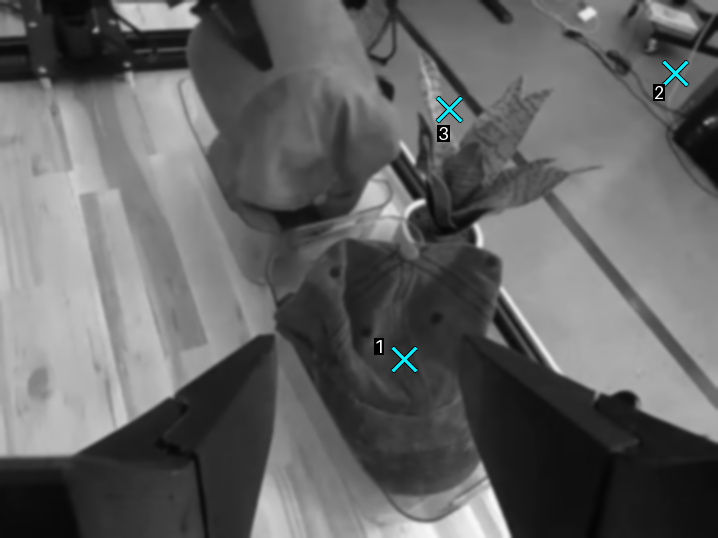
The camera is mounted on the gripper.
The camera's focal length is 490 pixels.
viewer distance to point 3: 230 cm.
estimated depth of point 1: 41 cm.
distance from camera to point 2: 302 cm.
